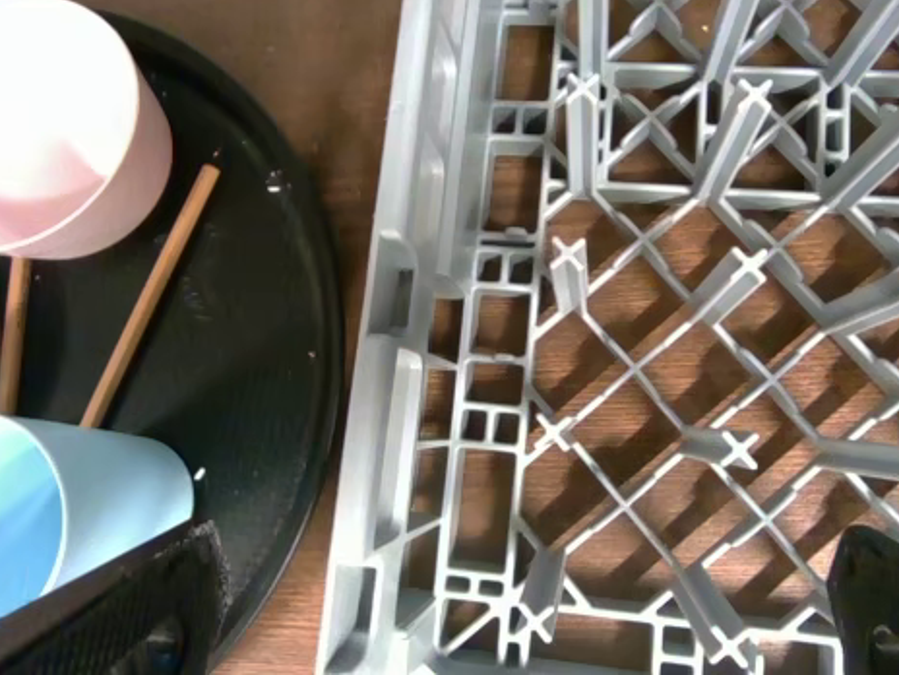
claw tip to the wooden stick at x=165, y=264 distance: 27.3cm
